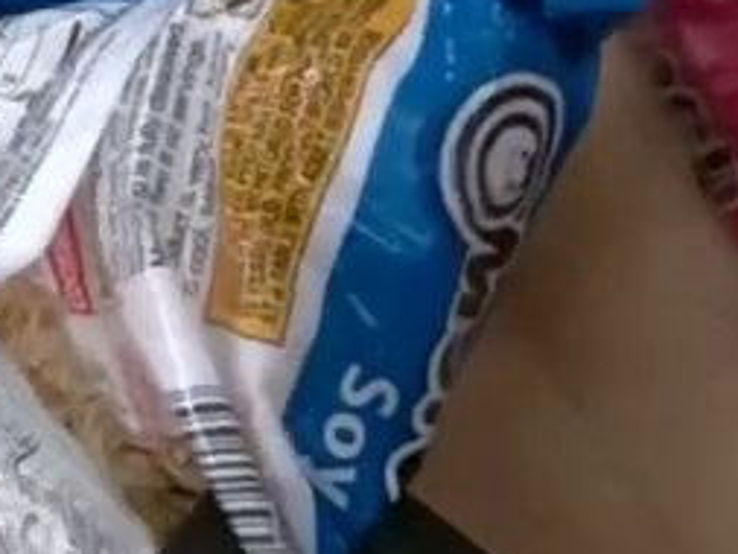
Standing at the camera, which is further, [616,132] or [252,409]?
[616,132]

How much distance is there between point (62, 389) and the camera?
102 mm

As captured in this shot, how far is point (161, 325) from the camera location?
89 millimetres

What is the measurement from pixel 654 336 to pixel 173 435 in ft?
0.18

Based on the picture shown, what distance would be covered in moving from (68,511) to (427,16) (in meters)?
0.07

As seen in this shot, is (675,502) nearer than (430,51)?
No

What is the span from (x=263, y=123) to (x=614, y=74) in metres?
0.04

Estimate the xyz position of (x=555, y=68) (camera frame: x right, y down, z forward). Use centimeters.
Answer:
(1.7, -1.9, 9.3)

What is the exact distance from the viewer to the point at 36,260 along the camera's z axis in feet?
0.33

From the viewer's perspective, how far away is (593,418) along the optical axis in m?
0.11

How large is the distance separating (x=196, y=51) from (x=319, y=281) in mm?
27

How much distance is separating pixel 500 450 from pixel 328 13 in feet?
0.19

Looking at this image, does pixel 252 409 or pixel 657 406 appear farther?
pixel 657 406

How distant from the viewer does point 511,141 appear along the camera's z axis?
0.300ft

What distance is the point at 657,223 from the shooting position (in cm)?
11.1

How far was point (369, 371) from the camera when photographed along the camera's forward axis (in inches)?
3.45

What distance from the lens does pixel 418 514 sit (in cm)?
8.8

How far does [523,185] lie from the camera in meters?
0.09

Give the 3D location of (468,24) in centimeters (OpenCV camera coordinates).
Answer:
(0.8, -2.2, 8.9)

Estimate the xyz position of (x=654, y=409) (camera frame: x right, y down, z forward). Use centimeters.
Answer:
(3.1, 1.5, 11.0)
